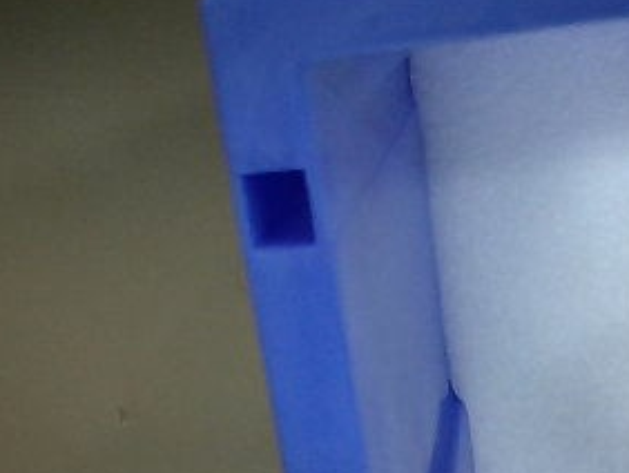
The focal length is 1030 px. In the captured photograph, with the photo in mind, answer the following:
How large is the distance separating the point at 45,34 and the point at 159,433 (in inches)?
4.70

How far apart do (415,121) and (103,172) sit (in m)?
0.094

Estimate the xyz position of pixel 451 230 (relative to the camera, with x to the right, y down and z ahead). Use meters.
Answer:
(0.035, -0.001, 0.264)

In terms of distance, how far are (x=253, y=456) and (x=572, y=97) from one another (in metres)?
0.138

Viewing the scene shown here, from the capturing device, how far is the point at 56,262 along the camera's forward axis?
0.299 meters

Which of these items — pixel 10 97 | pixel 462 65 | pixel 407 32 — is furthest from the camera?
pixel 10 97

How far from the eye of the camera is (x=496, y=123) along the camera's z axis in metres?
0.256

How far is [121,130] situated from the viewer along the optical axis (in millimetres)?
285

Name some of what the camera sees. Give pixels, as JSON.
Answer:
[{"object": "button box", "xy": [304, 378]}]

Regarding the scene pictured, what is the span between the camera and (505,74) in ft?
0.827

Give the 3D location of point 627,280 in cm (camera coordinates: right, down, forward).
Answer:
(7.9, 1.1, 26.0)

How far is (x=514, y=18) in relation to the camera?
0.128 meters

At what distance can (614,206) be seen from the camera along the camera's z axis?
25.6 centimetres

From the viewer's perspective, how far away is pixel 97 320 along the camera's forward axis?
0.302 metres

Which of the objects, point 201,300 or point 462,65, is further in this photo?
point 201,300

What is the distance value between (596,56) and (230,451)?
0.499 feet

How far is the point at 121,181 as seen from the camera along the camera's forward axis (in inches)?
11.38
